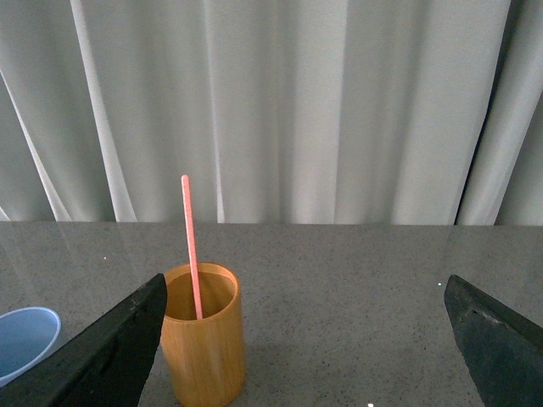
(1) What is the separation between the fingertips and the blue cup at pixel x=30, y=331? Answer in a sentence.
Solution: The Euclidean distance from the gripper fingertips to the blue cup at pixel x=30, y=331 is 35.4 centimetres.
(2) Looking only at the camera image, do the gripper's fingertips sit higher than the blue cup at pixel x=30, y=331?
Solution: Yes.
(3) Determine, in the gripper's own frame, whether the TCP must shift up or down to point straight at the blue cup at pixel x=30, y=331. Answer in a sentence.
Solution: In the tool frame, pointing straight at the blue cup at pixel x=30, y=331 requires the gripper to move down.
